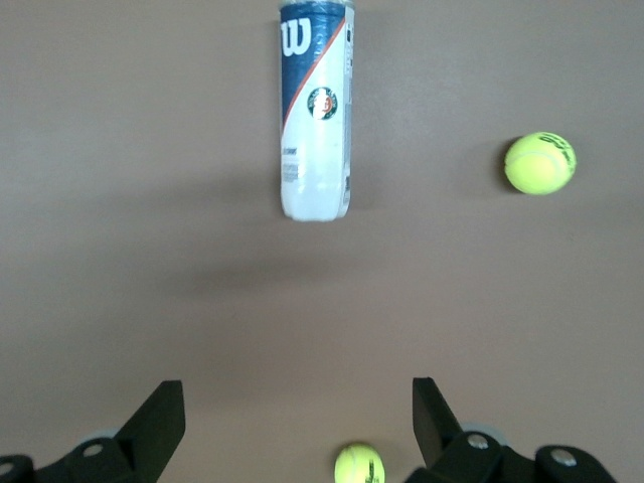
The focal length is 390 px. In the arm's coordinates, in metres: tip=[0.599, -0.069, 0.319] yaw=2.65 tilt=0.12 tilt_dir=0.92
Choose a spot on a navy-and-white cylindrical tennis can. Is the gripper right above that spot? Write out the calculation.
Navy-and-white cylindrical tennis can: at (316, 27)
Spot straight below the gripper: (317, 230)
Offset right in the image ≈ 0.003 m
Offset up in the image ≈ 0.206 m
Image right, in the arm's axes = (cos(yaw), sin(yaw)) = (cos(2.65), sin(2.65)) = (-0.882, 0.472)
Image up, in the arm's axes = (-sin(yaw), cos(yaw)) = (-0.472, -0.882)
Move = offset right * image right + offset up * image up = 0.003 * (-0.882, 0.472) + 0.206 * (-0.472, -0.882) = (-0.100, -0.180) m
New position = tip + move = (0.599, -0.069) + (-0.100, -0.180) = (0.499, -0.249) m
Distance to move = sqrt((-0.100)^2 + (-0.180)^2) = 0.206 m
Lined up (within 0.02 m)? 0.206 >= 0.02, so no
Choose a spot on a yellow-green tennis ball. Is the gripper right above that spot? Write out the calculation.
Yellow-green tennis ball: at (539, 161)
Spot straight below the gripper: (317, 230)
Offset right in the image ≈ 0.234 m
Offset up in the image ≈ 0.082 m
Image right, in the arm's axes = (cos(yaw), sin(yaw)) = (cos(2.65), sin(2.65)) = (-0.882, 0.472)
Image up, in the arm's axes = (-sin(yaw), cos(yaw)) = (-0.472, -0.882)
Move = offset right * image right + offset up * image up = 0.234 * (-0.882, 0.472) + 0.082 * (-0.472, -0.882) = (-0.245, 0.038) m
New position = tip + move = (0.599, -0.069) + (-0.245, 0.038) = (0.354, -0.031) m
Distance to move = sqrt((-0.245)^2 + 0.038^2) = 0.248 m
Lined up (within 0.02 m)? 0.248 >= 0.02, so no
